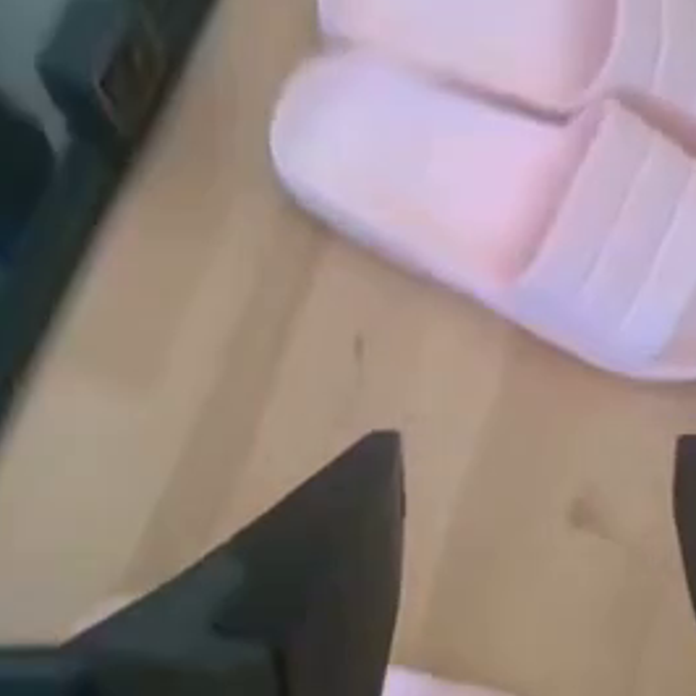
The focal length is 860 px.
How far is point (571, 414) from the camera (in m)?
0.386
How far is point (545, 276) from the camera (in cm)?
34.6
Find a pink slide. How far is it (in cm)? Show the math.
Location: (569, 221)
Opposite edges: (488, 304), (592, 104)
Apparent size = sqrt((592 - 488)^2 + (304 - 104)^2) = 225 px
Actual size ≈ 9.9 cm
Distance from the camera = focal length * actual size / apparent size = 860 * 9.9 / 225 = 37.8 cm
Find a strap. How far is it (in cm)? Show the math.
Location: (610, 278)
Opposite edges: (587, 330), (671, 144)
Apparent size = sqrt((671 - 587)^2 + (330 - 144)^2) = 204 px
Actual size ≈ 8.8 cm
Distance from the camera = focal length * actual size / apparent size = 860 * 8.8 / 204 = 37.1 cm
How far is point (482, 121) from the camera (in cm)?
39.1
